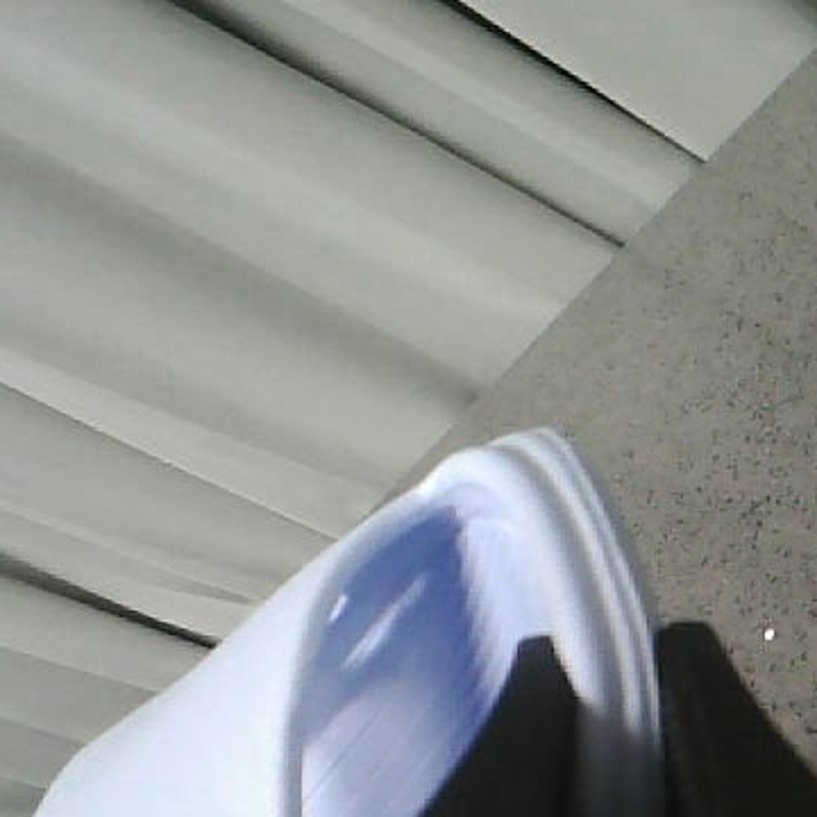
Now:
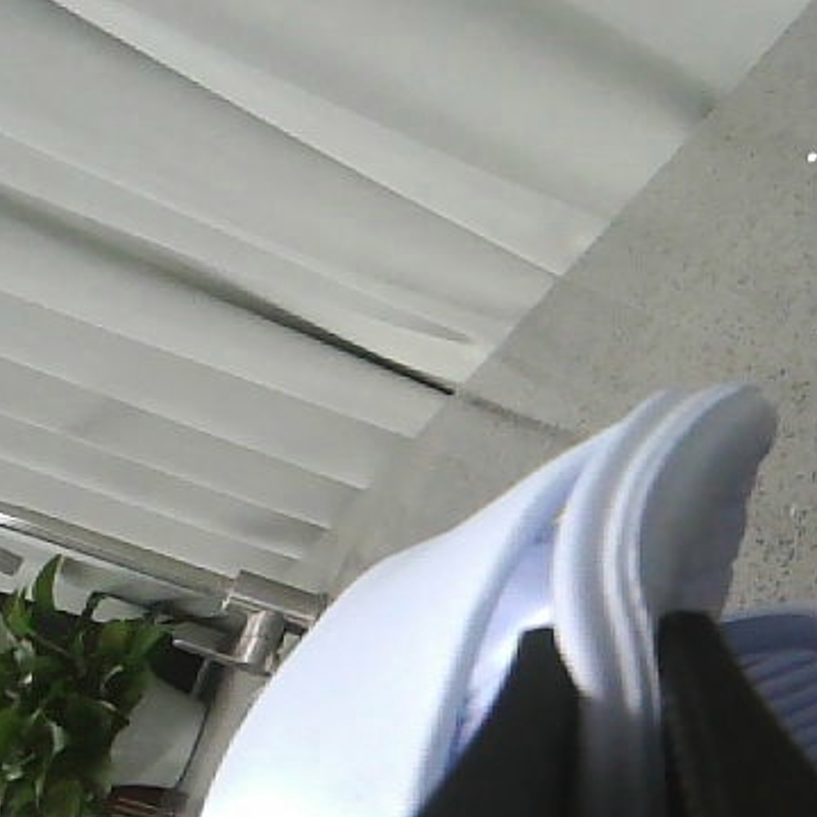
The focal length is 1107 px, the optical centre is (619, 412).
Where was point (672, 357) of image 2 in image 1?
hidden
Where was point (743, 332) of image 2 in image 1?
hidden
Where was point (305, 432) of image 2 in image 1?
[71, 699]
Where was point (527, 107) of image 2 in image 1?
[311, 399]
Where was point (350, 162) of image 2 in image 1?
[139, 445]
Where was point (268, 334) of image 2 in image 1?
[39, 603]
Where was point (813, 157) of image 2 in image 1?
hidden
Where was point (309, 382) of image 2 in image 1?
[80, 649]
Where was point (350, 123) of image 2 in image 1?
[142, 412]
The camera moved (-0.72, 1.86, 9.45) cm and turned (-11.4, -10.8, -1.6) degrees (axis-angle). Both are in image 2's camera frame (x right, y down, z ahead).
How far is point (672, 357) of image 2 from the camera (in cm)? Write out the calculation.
In image 1: hidden, so can't triangulate
Estimated depth ≈ 54.9 cm
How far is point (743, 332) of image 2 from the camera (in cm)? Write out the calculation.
In image 1: hidden, so can't triangulate
Estimated depth ≈ 48.4 cm
